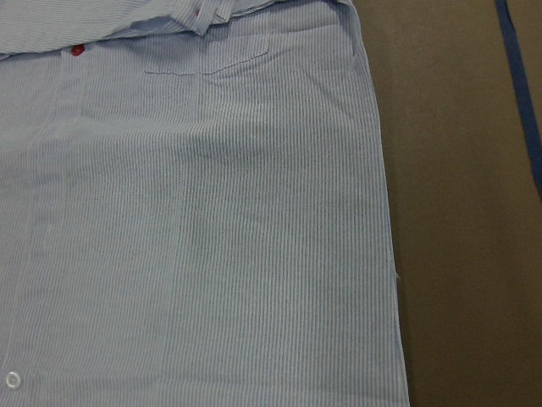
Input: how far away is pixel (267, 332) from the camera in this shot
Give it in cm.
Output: 26.2 cm
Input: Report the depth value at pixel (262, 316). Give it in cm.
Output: 26.6 cm
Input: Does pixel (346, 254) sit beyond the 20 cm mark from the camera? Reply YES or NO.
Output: YES
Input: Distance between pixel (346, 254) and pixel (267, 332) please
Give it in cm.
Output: 7.5 cm
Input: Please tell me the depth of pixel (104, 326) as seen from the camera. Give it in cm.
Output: 28.5 cm
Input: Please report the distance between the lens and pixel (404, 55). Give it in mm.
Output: 303 mm
